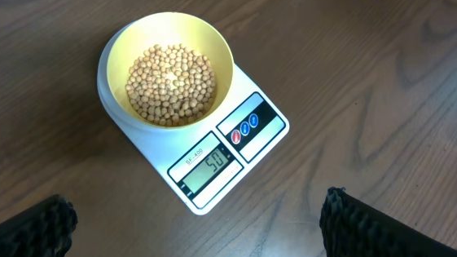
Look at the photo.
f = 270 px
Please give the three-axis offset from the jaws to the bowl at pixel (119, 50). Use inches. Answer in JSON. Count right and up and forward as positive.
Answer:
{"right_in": -3.0, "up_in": 0.6, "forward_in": 7.4}
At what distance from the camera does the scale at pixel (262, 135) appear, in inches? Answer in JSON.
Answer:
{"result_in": 12.1}
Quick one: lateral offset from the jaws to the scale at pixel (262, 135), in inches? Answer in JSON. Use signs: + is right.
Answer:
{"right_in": 2.9}
